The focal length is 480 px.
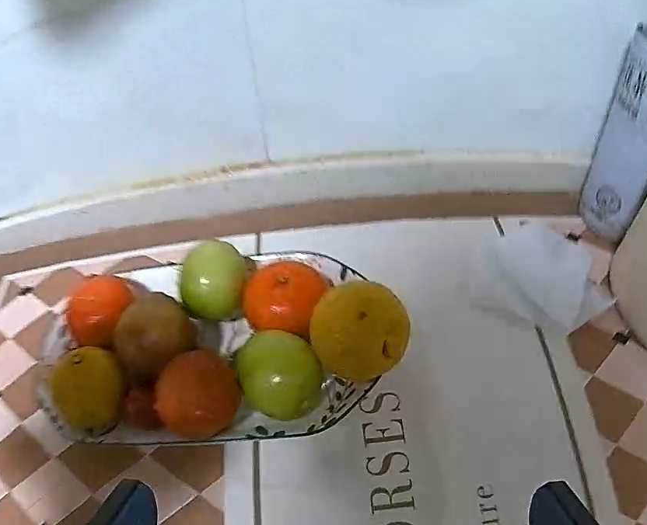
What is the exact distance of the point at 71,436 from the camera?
0.32 meters

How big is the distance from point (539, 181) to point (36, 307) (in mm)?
526

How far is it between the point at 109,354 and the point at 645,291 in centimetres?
41.7

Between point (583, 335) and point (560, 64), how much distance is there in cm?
24.4

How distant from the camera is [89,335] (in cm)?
33.2

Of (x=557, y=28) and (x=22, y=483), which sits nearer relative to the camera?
(x=22, y=483)

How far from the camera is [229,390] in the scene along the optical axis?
11.20 inches

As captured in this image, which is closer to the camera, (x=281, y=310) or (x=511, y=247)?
(x=281, y=310)

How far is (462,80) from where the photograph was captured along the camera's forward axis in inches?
15.50

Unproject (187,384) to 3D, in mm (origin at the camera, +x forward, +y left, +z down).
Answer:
(276, 83, 71)

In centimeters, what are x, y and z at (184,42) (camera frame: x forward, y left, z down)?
(35.1, 11.1, -18.3)

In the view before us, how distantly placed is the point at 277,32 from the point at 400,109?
0.13 meters

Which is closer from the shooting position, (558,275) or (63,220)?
(558,275)

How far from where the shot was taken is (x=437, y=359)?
349 millimetres

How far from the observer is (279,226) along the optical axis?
1.500ft

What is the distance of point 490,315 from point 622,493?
6.95 inches

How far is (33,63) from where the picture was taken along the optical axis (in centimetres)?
33.6

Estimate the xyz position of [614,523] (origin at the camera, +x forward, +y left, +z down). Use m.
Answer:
(0.249, -0.202, 0.170)

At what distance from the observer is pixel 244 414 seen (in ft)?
1.01

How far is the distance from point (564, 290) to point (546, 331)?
0.04m

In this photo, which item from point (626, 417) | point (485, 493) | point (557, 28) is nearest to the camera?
point (485, 493)

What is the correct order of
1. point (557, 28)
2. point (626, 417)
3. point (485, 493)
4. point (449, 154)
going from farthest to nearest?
1. point (449, 154)
2. point (557, 28)
3. point (626, 417)
4. point (485, 493)

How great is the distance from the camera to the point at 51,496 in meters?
0.29
